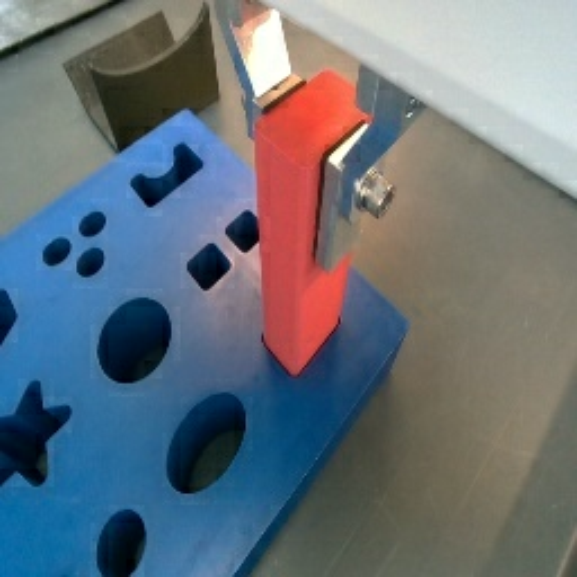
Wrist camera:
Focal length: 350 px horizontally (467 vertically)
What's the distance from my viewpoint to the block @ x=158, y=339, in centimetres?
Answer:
The block @ x=158, y=339 sits about 25 cm away.
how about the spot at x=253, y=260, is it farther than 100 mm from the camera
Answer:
yes
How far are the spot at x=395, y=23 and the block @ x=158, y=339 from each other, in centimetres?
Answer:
I'd say 22 cm.
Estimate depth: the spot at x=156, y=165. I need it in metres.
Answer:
Looks like 0.27 m.
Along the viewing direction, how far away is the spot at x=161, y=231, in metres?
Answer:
0.24 m.
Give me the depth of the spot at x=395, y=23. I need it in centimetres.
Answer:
Somewhere near 7 cm.
